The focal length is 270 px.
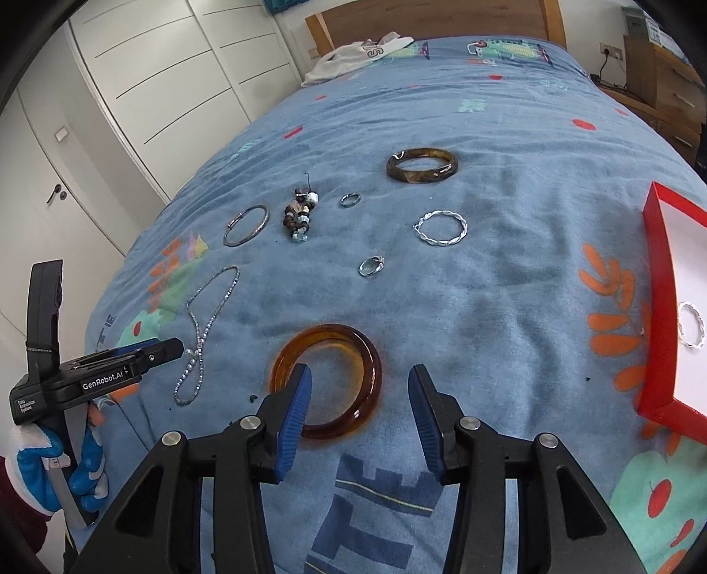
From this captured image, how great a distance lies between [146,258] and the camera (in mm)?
423

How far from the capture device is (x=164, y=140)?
837 millimetres

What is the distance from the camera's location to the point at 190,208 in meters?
0.43

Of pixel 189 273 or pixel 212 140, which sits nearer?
pixel 189 273

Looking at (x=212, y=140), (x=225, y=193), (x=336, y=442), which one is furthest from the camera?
(x=212, y=140)

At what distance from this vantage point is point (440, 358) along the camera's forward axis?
148 millimetres

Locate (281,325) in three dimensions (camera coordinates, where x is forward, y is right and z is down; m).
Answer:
(0.205, -0.061, 0.019)

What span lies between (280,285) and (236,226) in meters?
0.16

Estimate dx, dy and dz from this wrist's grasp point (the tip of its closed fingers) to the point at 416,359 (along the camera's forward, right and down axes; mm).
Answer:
(24, 32, -3)

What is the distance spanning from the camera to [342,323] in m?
0.18

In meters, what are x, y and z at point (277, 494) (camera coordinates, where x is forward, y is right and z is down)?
(0.133, -0.052, 0.121)

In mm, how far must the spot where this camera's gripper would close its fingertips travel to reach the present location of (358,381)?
33

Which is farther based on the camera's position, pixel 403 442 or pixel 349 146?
pixel 349 146

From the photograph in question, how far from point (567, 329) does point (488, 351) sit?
54mm

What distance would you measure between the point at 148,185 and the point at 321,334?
1250mm

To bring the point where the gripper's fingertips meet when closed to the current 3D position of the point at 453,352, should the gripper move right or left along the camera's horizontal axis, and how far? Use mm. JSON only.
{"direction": "right", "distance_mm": 52}

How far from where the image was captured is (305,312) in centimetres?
20.3

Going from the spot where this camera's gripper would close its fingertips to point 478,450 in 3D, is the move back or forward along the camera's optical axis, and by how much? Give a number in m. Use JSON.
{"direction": "back", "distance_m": 0.067}

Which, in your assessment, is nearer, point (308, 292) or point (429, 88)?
point (308, 292)

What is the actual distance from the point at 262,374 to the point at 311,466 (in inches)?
3.06

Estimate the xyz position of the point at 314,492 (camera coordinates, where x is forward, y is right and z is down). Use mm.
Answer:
(130, -26, 112)

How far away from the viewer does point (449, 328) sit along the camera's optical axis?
15.6 centimetres

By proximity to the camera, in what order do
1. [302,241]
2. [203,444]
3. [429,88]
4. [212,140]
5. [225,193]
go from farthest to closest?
1. [212,140]
2. [429,88]
3. [225,193]
4. [302,241]
5. [203,444]

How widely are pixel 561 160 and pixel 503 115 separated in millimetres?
166

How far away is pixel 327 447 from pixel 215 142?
1.52 metres

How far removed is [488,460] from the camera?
5.8 centimetres

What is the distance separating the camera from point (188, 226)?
0.39 m
